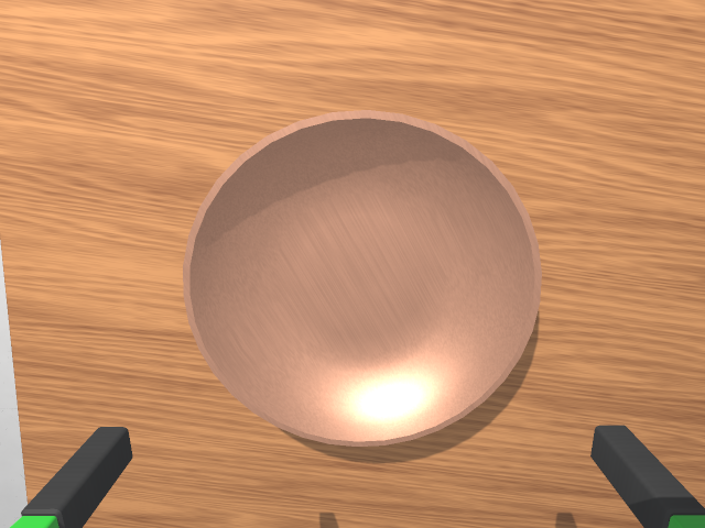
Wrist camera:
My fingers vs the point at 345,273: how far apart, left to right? 0.007 metres left.
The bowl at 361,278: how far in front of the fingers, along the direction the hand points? 0.119 metres.
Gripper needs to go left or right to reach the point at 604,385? Right.
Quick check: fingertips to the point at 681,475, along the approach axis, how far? 0.128 metres.
